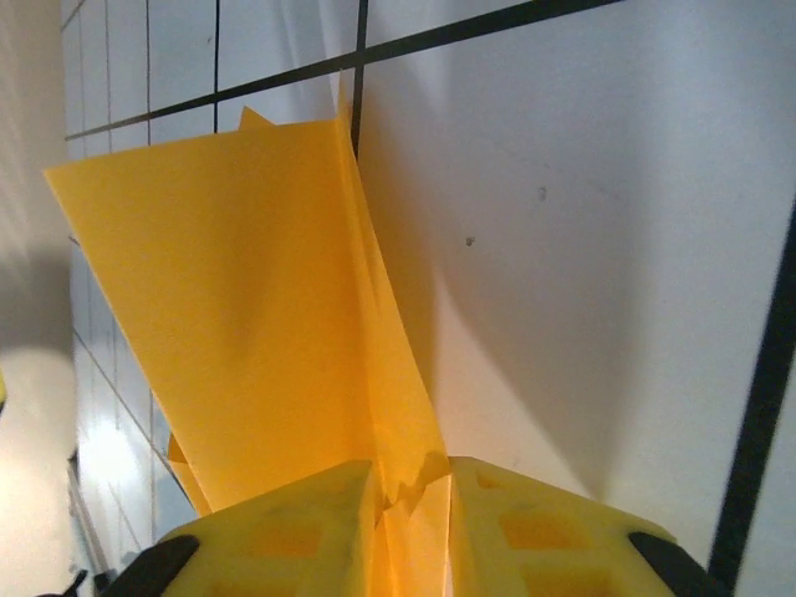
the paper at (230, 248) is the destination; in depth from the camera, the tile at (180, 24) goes closer
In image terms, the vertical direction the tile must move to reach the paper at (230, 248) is down.
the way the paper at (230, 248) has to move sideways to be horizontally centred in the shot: right.
